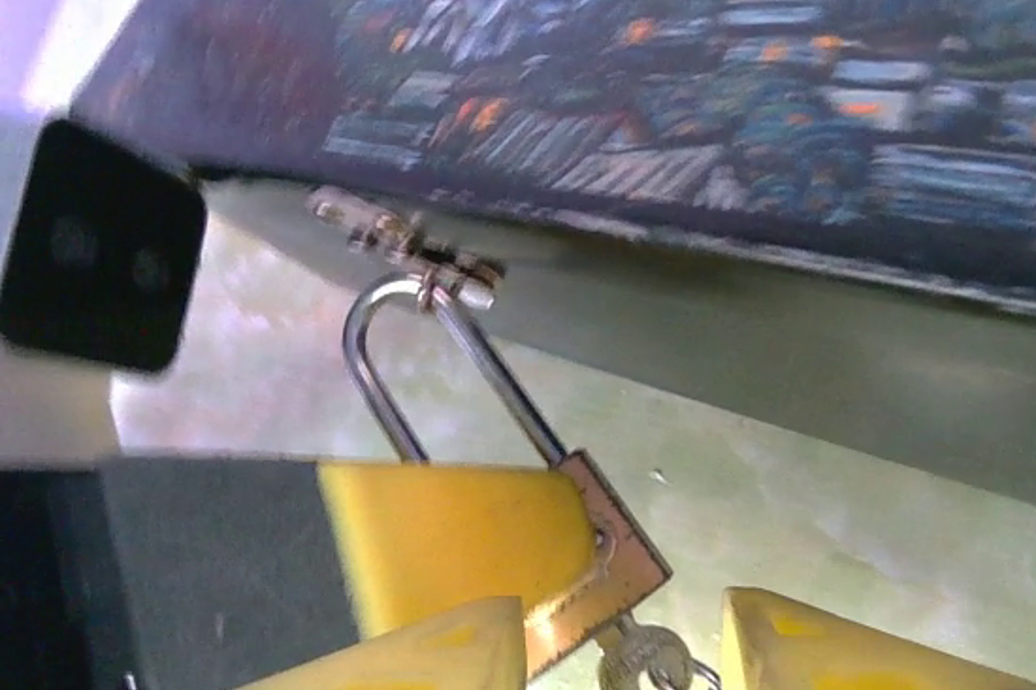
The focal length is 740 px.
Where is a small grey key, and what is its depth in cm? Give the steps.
Location: (637, 649)
Opposite edges: (599, 669), (692, 669)
Size in pixels = 692 - 599 = 93 px
Actual size: about 1.5 cm
Distance = focal length * actual size / size in pixels = 740 * 1.5 / 93 = 11.9 cm
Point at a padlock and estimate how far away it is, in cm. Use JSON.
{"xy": [616, 566], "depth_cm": 11.7}
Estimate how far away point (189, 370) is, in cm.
32.3
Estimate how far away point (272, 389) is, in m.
0.29
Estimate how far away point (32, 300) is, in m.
0.12
